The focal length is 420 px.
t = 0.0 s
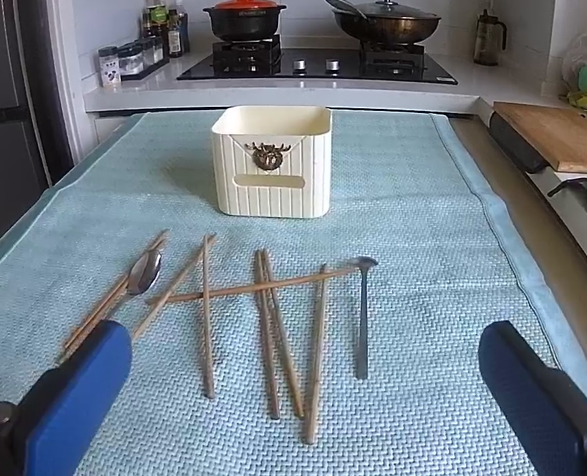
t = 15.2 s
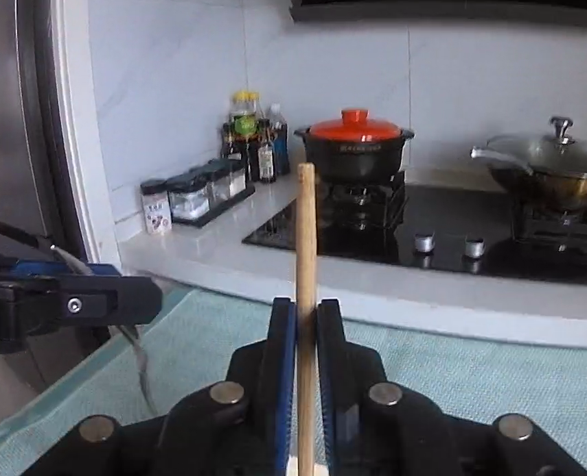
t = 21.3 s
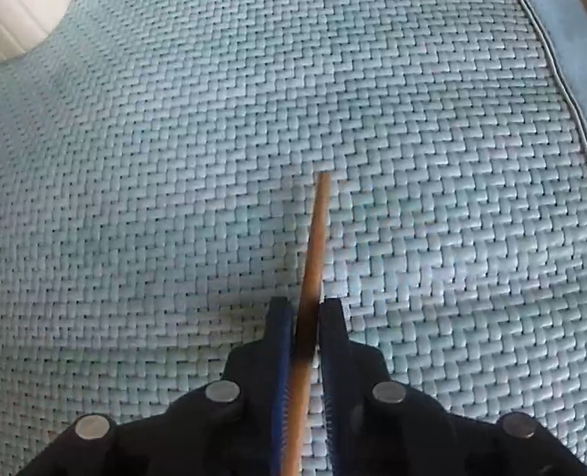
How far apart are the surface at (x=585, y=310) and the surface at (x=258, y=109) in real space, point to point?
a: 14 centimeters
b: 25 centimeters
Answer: a
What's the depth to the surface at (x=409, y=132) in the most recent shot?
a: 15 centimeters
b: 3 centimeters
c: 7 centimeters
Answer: a
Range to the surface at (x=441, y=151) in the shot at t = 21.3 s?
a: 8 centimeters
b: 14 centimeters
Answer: b
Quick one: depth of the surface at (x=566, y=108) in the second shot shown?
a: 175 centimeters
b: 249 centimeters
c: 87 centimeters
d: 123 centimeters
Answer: c
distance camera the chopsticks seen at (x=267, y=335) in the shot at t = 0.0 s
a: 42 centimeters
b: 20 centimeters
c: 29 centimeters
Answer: a
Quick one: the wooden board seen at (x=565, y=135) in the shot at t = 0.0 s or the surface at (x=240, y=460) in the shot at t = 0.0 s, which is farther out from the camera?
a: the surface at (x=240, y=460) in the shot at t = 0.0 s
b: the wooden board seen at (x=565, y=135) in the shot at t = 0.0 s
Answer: b
